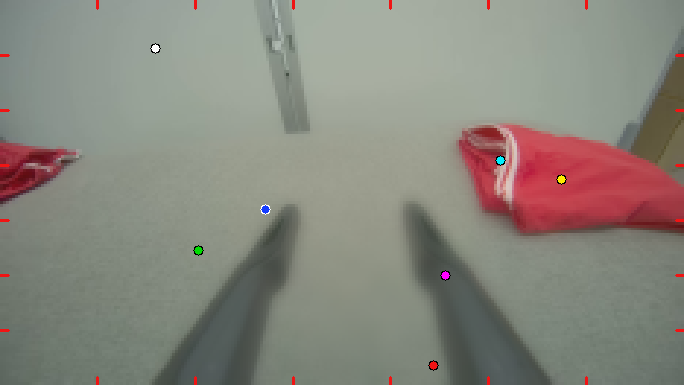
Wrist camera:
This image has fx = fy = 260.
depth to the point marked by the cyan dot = 29.8 centimeters
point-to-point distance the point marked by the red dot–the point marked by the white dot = 88.3 centimeters
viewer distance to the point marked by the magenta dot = 7.5 centimeters
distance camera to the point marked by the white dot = 66.8 centimeters
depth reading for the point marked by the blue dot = 27.8 centimeters
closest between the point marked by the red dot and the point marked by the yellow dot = the point marked by the red dot
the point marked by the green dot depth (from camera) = 24.0 centimeters
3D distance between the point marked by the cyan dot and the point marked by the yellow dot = 6.1 centimeters
